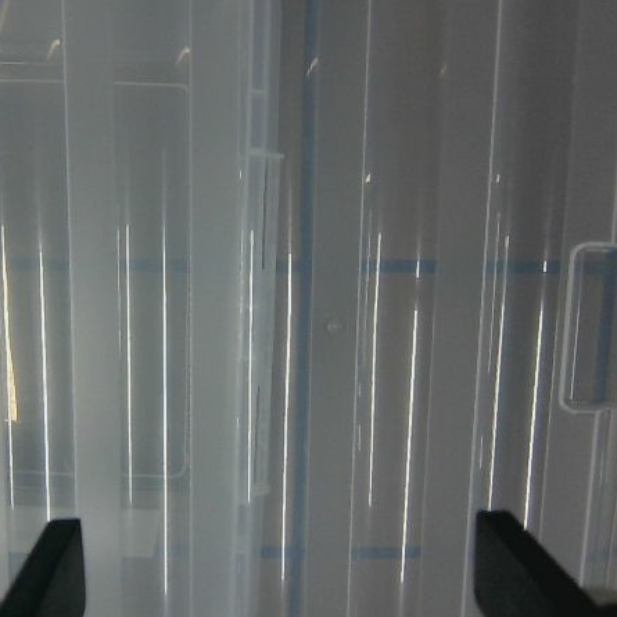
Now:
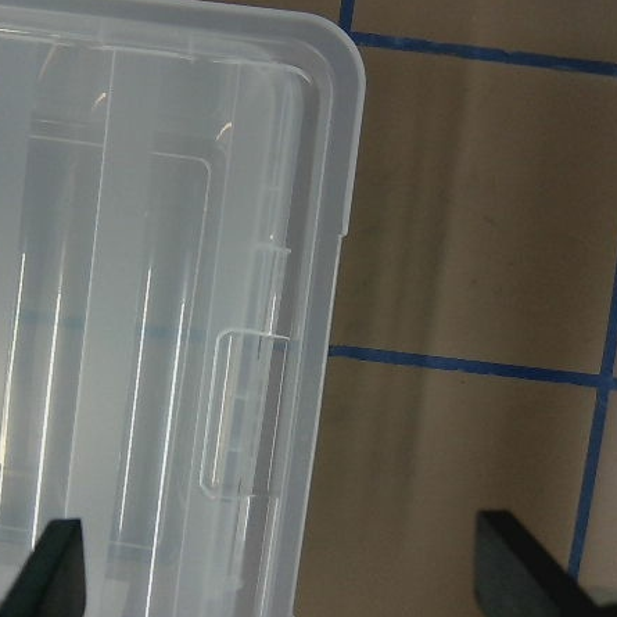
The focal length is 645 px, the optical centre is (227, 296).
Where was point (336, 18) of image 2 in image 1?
out of view
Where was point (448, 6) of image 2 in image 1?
out of view
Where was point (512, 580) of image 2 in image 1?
on the gripper
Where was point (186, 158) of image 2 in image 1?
[151, 85]
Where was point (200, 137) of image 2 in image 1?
[162, 61]
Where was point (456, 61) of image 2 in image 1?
out of view
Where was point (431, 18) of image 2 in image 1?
out of view
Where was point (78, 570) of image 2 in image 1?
on the gripper
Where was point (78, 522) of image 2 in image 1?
on the gripper
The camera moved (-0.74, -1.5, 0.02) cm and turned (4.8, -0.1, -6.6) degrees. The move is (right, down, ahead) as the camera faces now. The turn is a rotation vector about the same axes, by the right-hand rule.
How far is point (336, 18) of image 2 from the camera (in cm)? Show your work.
In image 1: out of view, so can't triangulate
Depth ≈ 48.7 cm
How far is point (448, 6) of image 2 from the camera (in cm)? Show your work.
In image 1: out of view, so can't triangulate
Depth ≈ 48.6 cm
